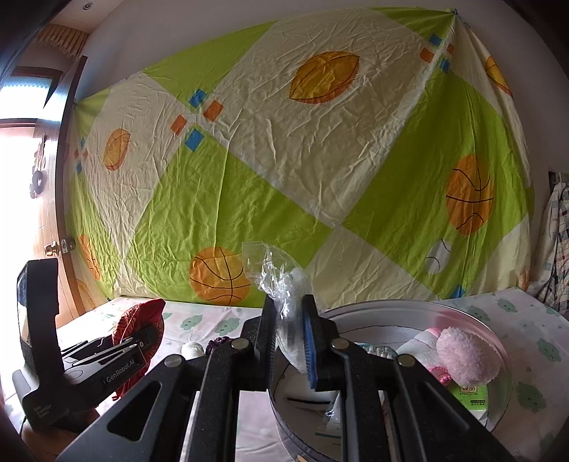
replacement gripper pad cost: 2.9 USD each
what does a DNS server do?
It translates domain names into IP addresses so computers can find each other on a network.
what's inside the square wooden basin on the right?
It's a round, grey basin; it holds assorted items, including a fluffy pink thing.
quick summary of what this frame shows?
A black gripper holds a piece of crumpled clear plastic beside a round basin of assorted items, with a green and cream ball-patterned cloth hanging behind.
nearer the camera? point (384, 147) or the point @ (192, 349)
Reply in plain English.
The point @ (192, 349) is nearer.
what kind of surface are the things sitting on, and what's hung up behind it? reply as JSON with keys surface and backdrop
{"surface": "table or bed covered with a white cloth with a green print", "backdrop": "green and cream fabric with a ball pattern"}
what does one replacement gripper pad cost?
2.9 USD
